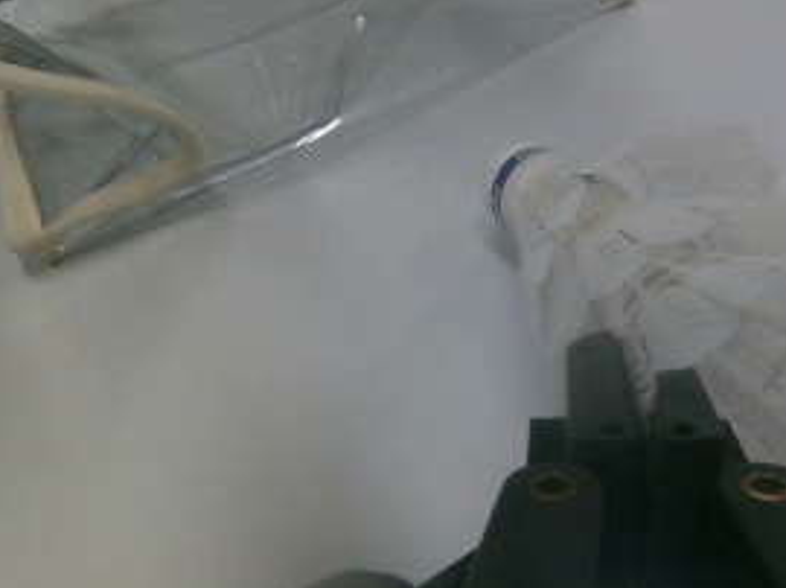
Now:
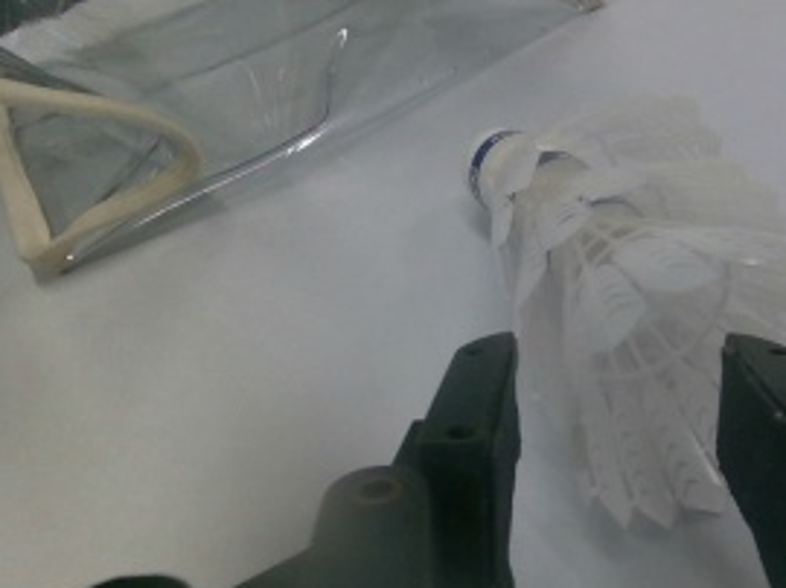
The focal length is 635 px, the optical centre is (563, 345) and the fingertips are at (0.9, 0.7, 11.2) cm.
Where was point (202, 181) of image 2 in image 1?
[205, 172]
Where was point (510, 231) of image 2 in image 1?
[545, 253]
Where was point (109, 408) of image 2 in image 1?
[96, 416]
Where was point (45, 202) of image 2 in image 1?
[38, 186]
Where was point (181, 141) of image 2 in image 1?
[183, 129]
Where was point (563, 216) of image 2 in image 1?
[607, 245]
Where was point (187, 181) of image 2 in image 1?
[189, 172]
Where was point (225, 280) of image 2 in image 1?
[224, 282]
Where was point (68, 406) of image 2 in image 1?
[52, 411]
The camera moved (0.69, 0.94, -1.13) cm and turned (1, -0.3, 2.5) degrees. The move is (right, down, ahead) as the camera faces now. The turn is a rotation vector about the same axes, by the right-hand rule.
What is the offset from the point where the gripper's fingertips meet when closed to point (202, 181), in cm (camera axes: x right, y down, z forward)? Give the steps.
Match in image 1: (205, 172)
Lens distortion: small
Corrected for the turn = (205, 172) rotated by (-1, 0.3, -2.5) degrees = (204, 200)
Disparity in y = 200 - 181 = 19 px
Pixels from centre = 200 - 345 = -145 px
Depth = (focal length * move down - pixels from centre * move ahead) / disparity = (635 * 0.94 - (-145) * (-1.13)) / 19 = (596.9 - 163.85) / 19 = 433.05 / 19 = 22.8 cm
Right of the camera = (x - centre x) * depth / focal length = (202 - 563) * 22.8 / 635 = -13.0 cm
Down from the camera = (y - centre y) * depth / focal length = (181 - 345) * 22.8 / 635 = -5.9 cm
Offset = (right, down, depth) - fingertips = (-13.0, -5.9, 22.8) - (0.9, 0.7, 11.2) = (-13.9, -6.6, 11.6) cm
Would closing now pinch that exact spot? no
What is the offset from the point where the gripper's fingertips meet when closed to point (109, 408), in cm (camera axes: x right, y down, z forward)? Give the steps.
Match in image 1: (96, 416)
Lens distortion: small
Corrected for the turn = (96, 416) rotated by (-1, 0.3, -2.5) degrees = (104, 447)
Disparity in y = 447 - 408 = 39 px
Pixels from centre = 447 - 345 = 102 px
Depth = (focal length * move down - pixels from centre * move ahead) / disparity = (635 * 0.94 - 102 * (-1.13)) / 39 = (596.9 - (-115.26)) / 39 = 712.16 / 39 = 18.3 cm
Right of the camera = (x - centre x) * depth / focal length = (109 - 563) * 18.3 / 635 = -13.1 cm
Down from the camera = (y - centre y) * depth / focal length = (408 - 345) * 18.3 / 635 = 1.8 cm
Offset = (right, down, depth) - fingertips = (-13.1, 1.8, 18.3) - (0.9, 0.7, 11.2) = (-14.0, 1.1, 7.1) cm
Would closing now pinch that exact spot? no
